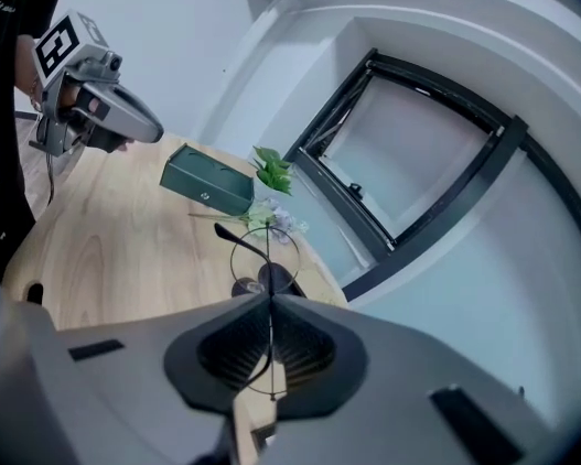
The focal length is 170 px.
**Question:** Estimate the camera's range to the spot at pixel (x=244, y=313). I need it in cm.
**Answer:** 8.8 cm

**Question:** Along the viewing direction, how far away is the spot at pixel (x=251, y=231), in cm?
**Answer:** 44.3 cm

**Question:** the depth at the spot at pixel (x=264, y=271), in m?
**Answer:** 0.337 m

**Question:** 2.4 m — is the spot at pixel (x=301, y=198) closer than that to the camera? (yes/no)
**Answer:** yes

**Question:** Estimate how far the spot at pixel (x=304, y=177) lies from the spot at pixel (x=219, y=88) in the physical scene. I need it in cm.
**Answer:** 102.0 cm

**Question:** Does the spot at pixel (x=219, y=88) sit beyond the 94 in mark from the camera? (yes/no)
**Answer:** no

